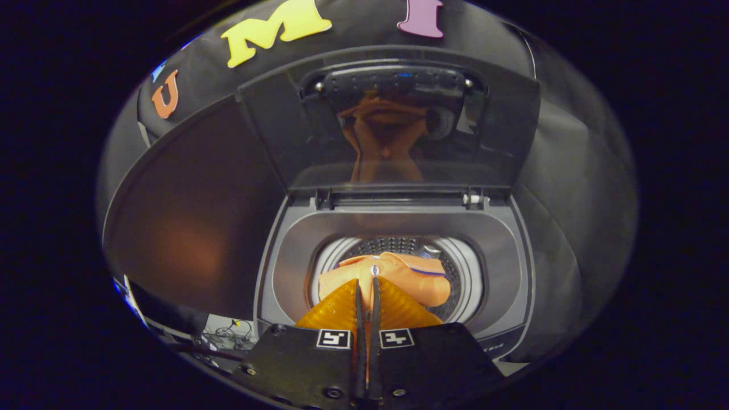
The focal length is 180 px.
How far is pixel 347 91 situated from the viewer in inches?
5.63

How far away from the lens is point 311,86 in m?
0.139

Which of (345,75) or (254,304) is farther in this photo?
(254,304)

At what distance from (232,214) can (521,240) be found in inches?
16.77

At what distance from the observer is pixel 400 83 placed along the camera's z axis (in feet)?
0.436

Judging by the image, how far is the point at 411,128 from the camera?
0.600 feet

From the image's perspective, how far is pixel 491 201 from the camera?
9.59 inches

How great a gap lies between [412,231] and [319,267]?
0.171 metres

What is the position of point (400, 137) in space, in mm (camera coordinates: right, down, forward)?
(35, -92, 195)

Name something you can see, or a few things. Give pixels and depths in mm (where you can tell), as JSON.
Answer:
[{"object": "top-loading washing machine", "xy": [393, 228], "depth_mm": 289}, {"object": "orange garment", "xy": [422, 282]}]

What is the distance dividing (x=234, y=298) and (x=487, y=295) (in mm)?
384

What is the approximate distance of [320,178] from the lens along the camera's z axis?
25.7 cm

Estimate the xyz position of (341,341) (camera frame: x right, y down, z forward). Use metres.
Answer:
(-0.012, 0.064, 0.055)

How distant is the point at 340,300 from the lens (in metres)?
0.104

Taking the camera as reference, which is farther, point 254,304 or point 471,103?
point 254,304

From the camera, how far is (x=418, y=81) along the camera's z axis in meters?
0.129

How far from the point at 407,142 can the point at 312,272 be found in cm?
26.5

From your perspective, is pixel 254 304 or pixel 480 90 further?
pixel 254 304
